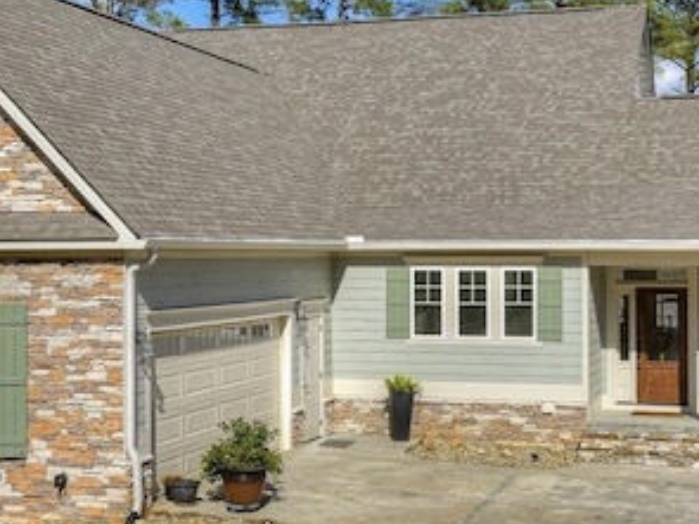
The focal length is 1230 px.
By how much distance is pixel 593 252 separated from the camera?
19.5 metres

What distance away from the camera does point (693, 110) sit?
22167 mm

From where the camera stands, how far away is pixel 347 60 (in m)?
24.9

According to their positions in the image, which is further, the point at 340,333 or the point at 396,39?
the point at 396,39

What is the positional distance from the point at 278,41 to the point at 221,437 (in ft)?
38.1

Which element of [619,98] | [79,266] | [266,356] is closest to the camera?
[79,266]

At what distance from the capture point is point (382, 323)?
2061cm

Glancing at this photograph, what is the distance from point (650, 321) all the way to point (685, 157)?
2.87 m

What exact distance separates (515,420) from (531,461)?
1145 mm

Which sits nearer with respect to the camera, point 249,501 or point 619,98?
point 249,501

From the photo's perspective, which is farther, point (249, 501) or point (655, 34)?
point (655, 34)

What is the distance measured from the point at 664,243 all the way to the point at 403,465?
523 cm

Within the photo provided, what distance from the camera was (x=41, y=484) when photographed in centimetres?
1419

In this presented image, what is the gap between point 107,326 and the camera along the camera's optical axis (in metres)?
14.0

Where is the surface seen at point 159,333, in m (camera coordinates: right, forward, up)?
(-2.29, 14.92, -0.86)

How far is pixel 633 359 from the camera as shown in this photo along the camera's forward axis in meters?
21.5

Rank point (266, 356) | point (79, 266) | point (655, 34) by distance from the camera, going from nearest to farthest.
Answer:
point (79, 266) → point (266, 356) → point (655, 34)

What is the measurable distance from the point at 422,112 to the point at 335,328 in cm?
475

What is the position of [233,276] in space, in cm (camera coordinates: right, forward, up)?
(-160, 1700, -19)

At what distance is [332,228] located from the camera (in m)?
20.2

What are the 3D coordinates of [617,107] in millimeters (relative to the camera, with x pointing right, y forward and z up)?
(4778, 22039, 2751)

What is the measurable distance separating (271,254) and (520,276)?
4275 mm

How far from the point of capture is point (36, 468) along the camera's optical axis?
46.6 ft
